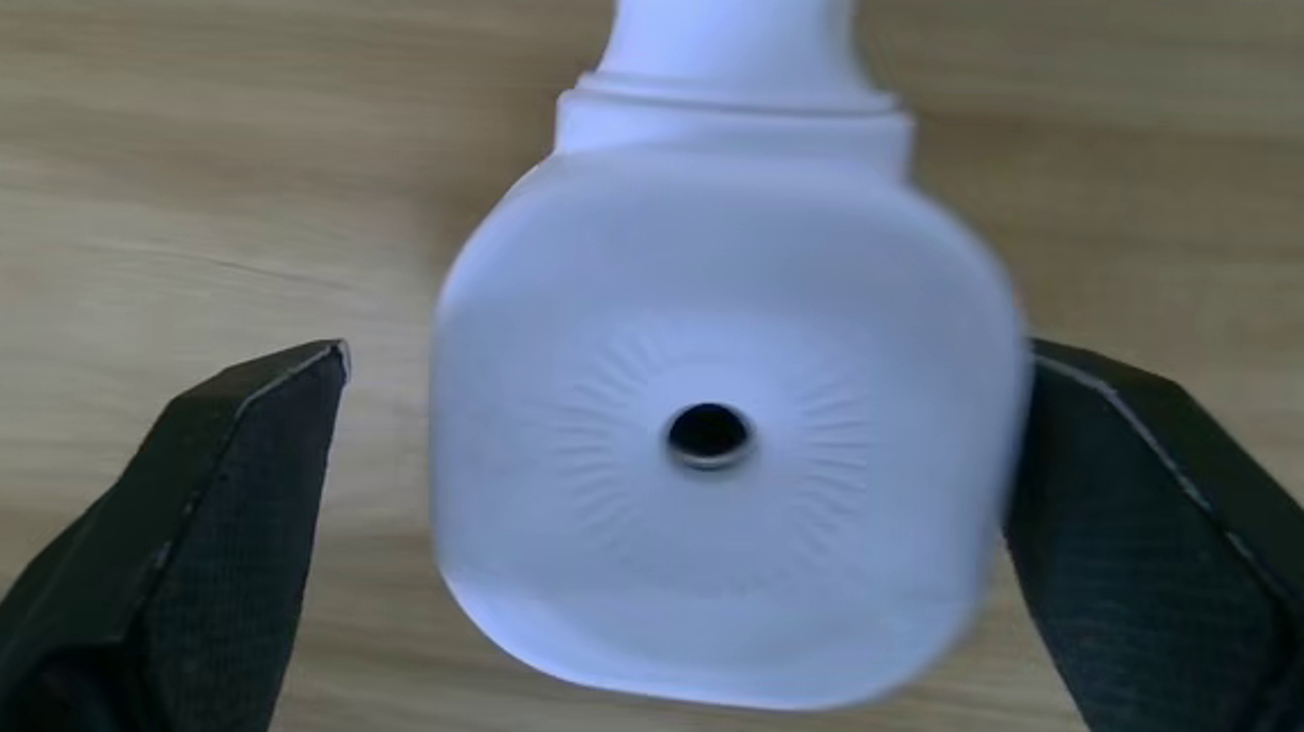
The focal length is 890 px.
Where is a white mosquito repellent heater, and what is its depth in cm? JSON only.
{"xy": [735, 363], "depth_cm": 8.0}
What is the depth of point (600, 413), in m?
0.082
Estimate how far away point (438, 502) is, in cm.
8.9
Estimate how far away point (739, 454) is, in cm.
8.3
